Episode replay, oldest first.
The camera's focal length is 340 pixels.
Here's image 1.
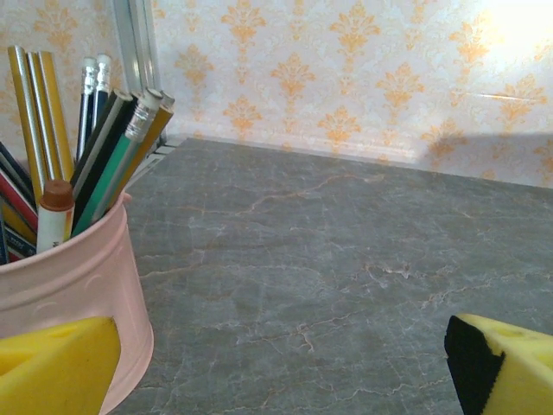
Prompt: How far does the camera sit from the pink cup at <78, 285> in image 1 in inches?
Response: 5.6

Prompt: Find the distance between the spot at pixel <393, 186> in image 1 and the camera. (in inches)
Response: 16.3

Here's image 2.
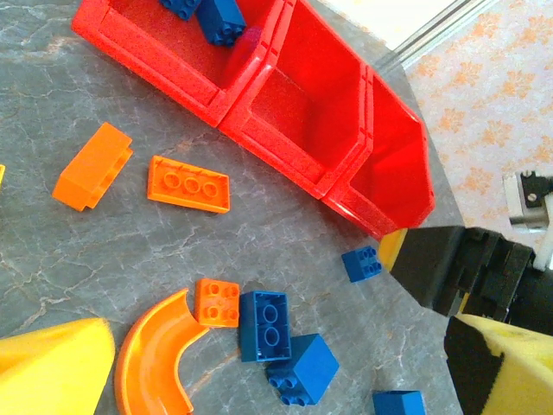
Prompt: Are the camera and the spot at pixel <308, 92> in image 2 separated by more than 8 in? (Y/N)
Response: Y

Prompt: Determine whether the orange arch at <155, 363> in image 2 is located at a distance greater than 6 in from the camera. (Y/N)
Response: Y

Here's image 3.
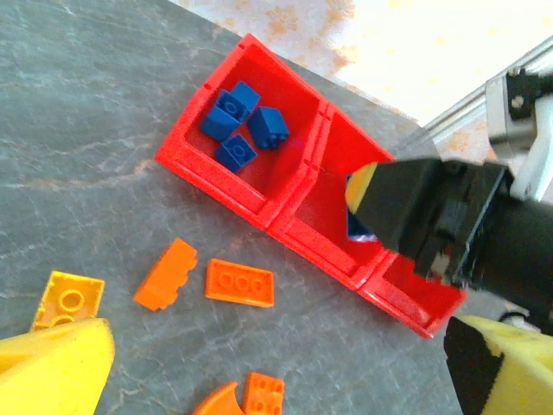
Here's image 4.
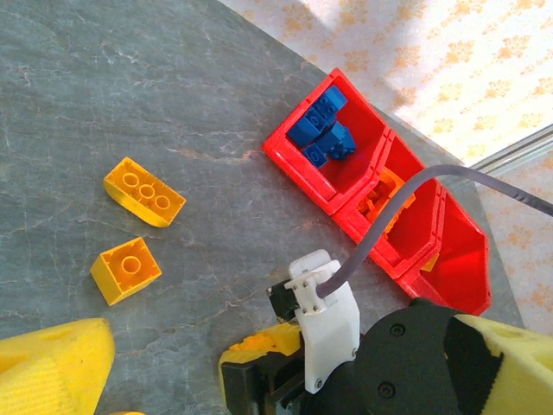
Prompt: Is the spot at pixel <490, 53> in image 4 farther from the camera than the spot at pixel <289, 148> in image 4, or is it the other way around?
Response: spot at pixel <490, 53> in image 4

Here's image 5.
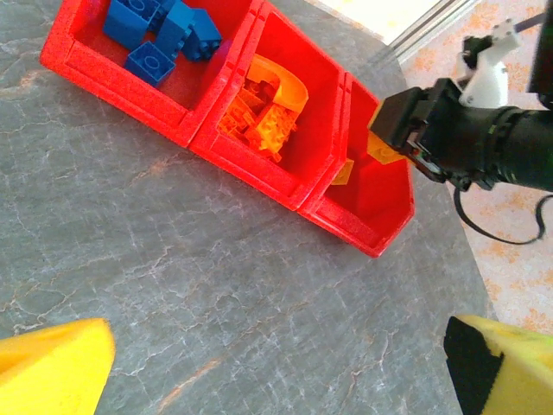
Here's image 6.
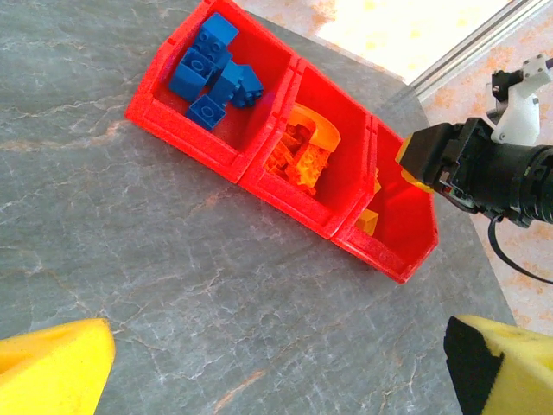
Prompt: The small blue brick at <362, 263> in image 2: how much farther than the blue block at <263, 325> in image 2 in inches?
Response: 3.9

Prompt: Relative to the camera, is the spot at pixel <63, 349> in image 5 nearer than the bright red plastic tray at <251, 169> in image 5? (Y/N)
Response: Y

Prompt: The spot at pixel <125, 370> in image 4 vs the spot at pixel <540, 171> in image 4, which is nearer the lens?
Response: spot at pixel <125, 370> in image 4

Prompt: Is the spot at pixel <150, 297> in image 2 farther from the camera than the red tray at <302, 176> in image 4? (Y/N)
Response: N

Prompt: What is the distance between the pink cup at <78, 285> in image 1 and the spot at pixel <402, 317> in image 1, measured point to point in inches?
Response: 8.3

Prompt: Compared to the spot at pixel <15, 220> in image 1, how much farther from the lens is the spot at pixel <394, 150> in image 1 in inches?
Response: 12.9

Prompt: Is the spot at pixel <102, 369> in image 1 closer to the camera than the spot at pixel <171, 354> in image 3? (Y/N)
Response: Y

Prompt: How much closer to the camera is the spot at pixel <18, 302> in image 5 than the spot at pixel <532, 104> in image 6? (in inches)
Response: 3.7

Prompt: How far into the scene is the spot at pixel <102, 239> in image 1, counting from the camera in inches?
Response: 5.7

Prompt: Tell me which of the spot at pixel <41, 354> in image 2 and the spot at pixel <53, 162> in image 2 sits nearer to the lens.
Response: spot at pixel <41, 354> in image 2

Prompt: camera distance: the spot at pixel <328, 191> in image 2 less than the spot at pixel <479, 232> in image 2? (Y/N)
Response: N

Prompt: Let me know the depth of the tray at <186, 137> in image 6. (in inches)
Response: 12.4

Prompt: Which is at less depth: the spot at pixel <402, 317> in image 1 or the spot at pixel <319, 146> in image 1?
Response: spot at pixel <402, 317> in image 1

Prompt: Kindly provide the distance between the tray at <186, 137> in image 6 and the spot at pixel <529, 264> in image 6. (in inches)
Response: 25.3

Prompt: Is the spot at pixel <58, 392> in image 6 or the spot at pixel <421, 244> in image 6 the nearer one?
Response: spot at pixel <58, 392> in image 6

